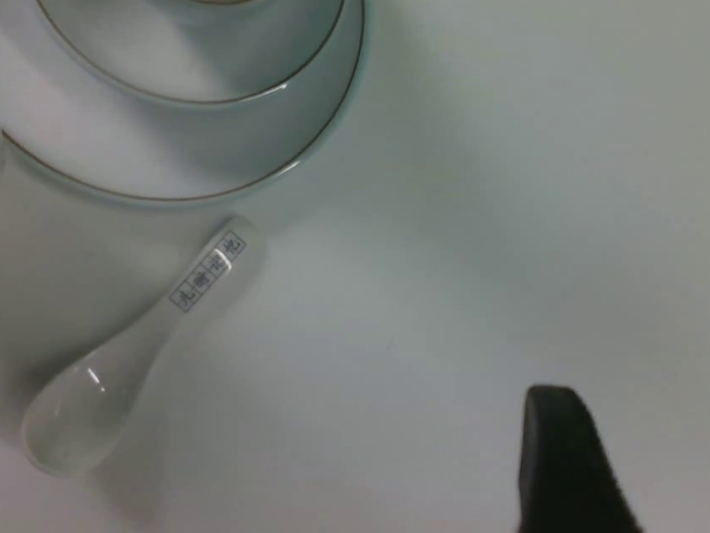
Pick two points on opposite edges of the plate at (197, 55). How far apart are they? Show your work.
True size ≈ 12.4 cm
Opposite edges: (59, 40), (343, 7)
Apparent size = √((343 − 59)² + (40 − 7)²) = 286 px
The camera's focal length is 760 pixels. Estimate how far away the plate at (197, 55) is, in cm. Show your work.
Distance = focal length × true size / apparent size = 760 × 12.4 / 286 = 33.0 cm
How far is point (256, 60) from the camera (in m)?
0.350
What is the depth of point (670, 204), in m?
0.434
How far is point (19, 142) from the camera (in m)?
0.318
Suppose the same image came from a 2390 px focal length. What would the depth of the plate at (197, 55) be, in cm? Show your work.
Distance = focal length × true size / apparent size = 2390 × 12.4 / 286 = 103.6 cm
